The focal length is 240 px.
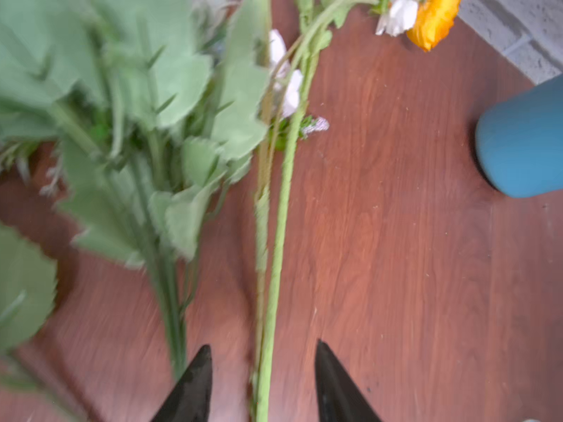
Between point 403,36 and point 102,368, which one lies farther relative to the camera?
point 403,36

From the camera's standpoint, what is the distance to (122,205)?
10.3 centimetres

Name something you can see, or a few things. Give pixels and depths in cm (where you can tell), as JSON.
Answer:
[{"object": "blue vase", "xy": [547, 139]}, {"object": "light green poppy stem", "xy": [274, 278], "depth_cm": 14.0}]

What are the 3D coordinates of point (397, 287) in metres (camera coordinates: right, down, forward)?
(0.095, 0.060, 0.201)

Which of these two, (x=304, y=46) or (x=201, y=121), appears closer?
(x=201, y=121)

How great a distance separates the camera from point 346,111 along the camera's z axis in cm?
21.7

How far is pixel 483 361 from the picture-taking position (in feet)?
0.73

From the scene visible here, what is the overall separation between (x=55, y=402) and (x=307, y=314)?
144mm

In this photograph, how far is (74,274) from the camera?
118 millimetres

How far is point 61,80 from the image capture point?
7.9 centimetres

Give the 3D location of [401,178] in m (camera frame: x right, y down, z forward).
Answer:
(0.109, -0.027, 0.228)

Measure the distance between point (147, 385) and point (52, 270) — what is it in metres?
0.07

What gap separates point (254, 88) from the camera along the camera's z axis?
0.11 meters

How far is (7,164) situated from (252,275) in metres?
0.14

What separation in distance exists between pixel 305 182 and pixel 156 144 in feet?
0.37

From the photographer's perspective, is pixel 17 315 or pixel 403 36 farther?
pixel 403 36

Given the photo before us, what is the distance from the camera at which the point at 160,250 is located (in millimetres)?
109

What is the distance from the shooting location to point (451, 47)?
0.985ft
